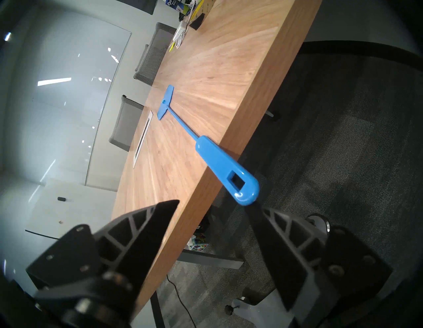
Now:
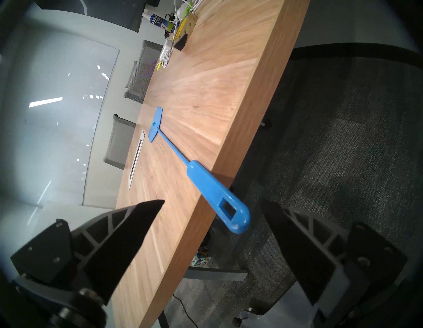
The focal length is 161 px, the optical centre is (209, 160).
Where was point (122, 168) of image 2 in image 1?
[127, 149]
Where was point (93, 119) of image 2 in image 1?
[100, 101]
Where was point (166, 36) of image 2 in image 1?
[181, 19]
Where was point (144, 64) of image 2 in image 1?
[155, 48]
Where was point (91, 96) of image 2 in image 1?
[100, 79]
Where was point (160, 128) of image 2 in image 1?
[169, 106]
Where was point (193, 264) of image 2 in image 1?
[190, 248]
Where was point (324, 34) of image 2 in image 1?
[339, 31]
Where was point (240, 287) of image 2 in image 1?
[235, 276]
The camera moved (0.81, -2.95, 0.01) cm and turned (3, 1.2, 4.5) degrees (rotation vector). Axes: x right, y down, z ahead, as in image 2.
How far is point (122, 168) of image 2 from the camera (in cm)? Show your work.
In image 1: (127, 149)
Lens distortion: small
Corrected for the turn = (127, 149) rotated by (-3, -1.2, -4.5) degrees = (123, 164)
Parallax in y = 164 - 168 = -4 px, too small to triangulate
Depth ≈ 141.6 cm
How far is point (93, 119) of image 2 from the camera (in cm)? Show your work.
In image 1: (100, 101)
Lens distortion: too large to triangulate
Depth ≈ 239.0 cm
